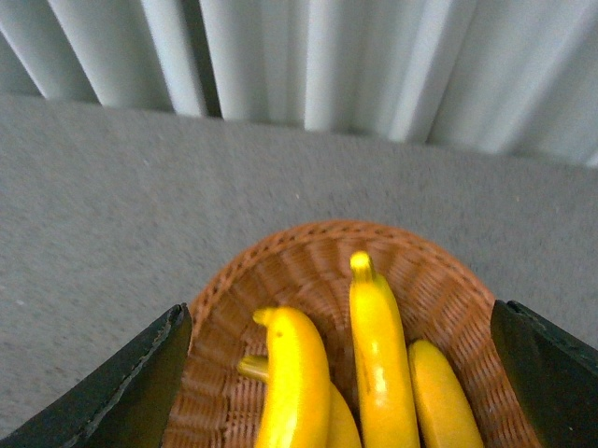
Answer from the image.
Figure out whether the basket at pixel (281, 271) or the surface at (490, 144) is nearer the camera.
Depth-wise, of the surface at (490, 144) and the basket at pixel (281, 271), the nearer is the basket at pixel (281, 271).
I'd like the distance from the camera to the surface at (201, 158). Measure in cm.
The surface at (201, 158) appears at a camera distance of 44.7 cm.
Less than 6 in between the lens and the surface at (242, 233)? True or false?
False
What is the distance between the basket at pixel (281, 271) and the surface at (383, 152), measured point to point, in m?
The direct distance between the basket at pixel (281, 271) and the surface at (383, 152) works out to 0.216 m.
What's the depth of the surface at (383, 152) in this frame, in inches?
Relative to the camera, the surface at (383, 152) sits at a depth of 17.5 in.
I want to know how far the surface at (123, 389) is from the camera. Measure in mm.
The camera is separated from the surface at (123, 389) by 68 mm.
